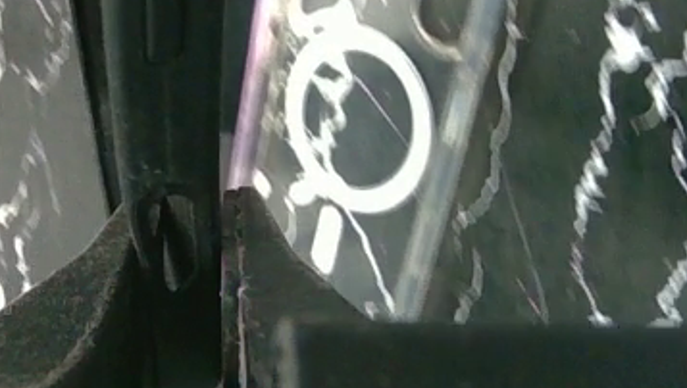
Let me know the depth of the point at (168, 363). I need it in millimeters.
116
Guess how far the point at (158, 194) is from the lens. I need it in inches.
3.8
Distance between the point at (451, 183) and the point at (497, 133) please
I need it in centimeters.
2.1
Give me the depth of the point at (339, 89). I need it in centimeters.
25.9
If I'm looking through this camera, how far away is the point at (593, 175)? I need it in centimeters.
21.2
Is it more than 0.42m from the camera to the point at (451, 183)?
no
